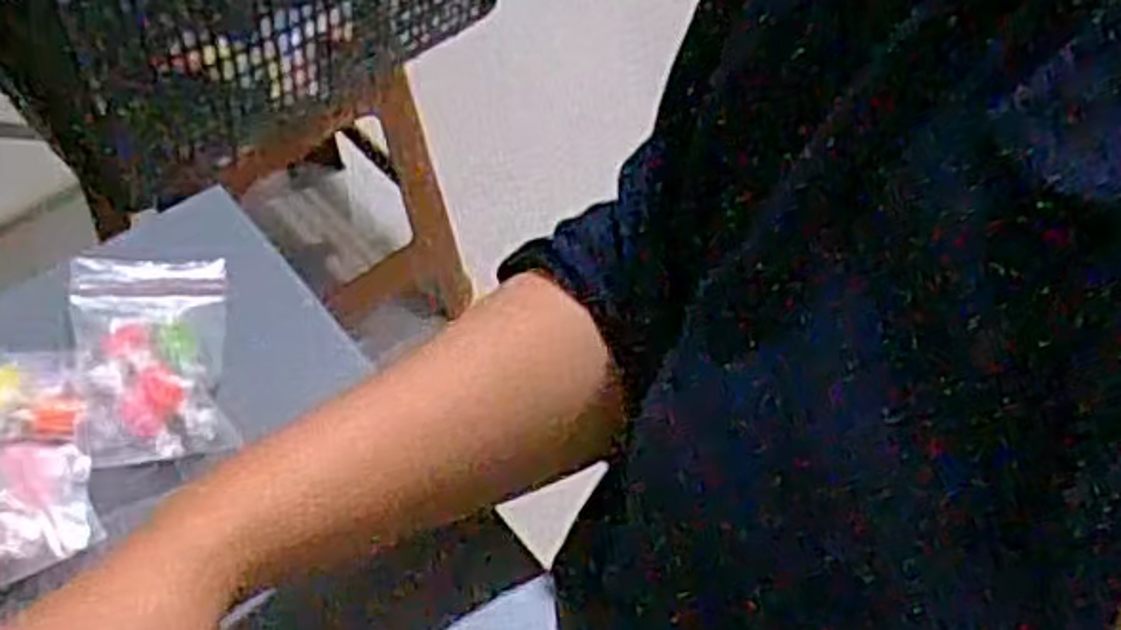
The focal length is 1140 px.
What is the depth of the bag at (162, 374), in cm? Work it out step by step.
Opposite edges: (152, 260), (152, 464)
True size ≈ 7.8 cm
Size in the image = 464 - 260 = 204 px
Distance from the camera = focal length · true size / size in the image = 1140 · 7.8 / 204 = 43.6 cm
